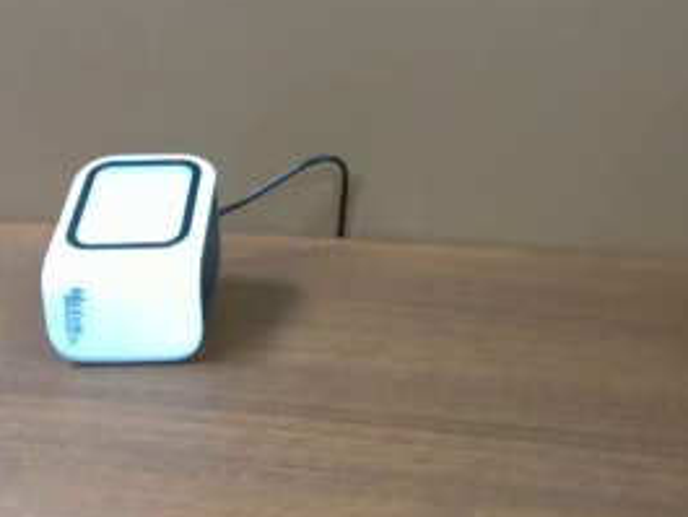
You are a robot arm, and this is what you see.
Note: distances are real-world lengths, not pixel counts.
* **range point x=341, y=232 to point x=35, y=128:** 0.25 meters.
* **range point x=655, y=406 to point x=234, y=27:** 0.38 meters.
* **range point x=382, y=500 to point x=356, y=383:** 0.10 meters.
